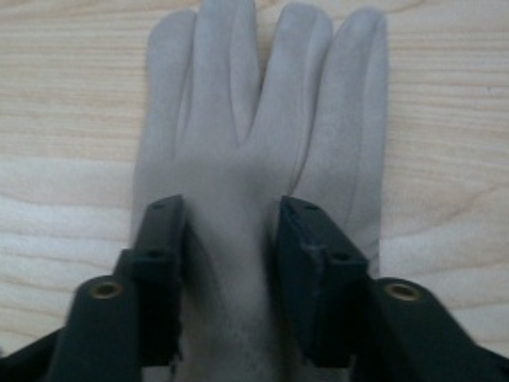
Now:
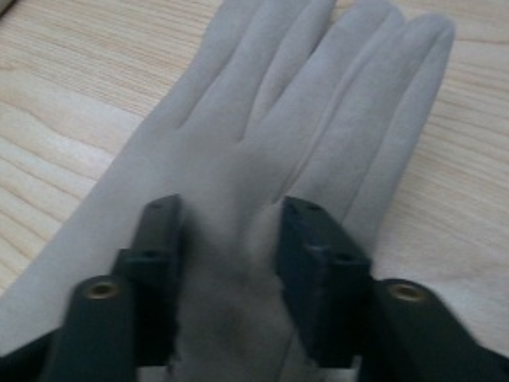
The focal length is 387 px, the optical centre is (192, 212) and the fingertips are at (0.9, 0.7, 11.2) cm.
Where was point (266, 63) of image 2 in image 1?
[227, 73]
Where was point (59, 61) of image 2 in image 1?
[2, 130]
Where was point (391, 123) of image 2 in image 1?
[364, 103]
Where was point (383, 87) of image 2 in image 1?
[351, 73]
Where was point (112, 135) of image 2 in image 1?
[95, 188]
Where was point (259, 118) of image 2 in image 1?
[247, 122]
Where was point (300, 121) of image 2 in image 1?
[288, 117]
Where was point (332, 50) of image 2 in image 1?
[288, 51]
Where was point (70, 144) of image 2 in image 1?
[52, 211]
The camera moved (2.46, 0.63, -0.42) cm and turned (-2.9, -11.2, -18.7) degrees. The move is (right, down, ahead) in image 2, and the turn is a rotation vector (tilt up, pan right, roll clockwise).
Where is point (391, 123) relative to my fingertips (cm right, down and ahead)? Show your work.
Same point in image 1: (364, 103)
Lens distortion: small
Without the rotation = (364, 103) rotated by (2.9, 11.2, 18.7) degrees = (501, 150)
Parallax in x = 501 - 391 = 110 px
Pixels from centre = 501 - 192 = 309 px
Depth = (focal length * move right - pixels from centre * move ahead) / parallax = (387 * 2.46 - 309 * (-0.42)) / 110 = (952.02 - (-129.78)) / 110 = 1081.8 / 110 = 9.8 cm
Right of the camera = (x - centre x) * depth / focal length = (391 - 192) * 9.8 / 387 = 5.0 cm
Down from the camera = (y - centre y) * depth / focal length = (123 - 212) * 9.8 / 387 = -2.3 cm
Offset = (right, down, depth) - fingertips = (5.0, -2.3, 9.8) - (0.9, 0.7, 11.2) = (4.1, -3.0, -1.4) cm
Would closing now pinch that exact spot? no
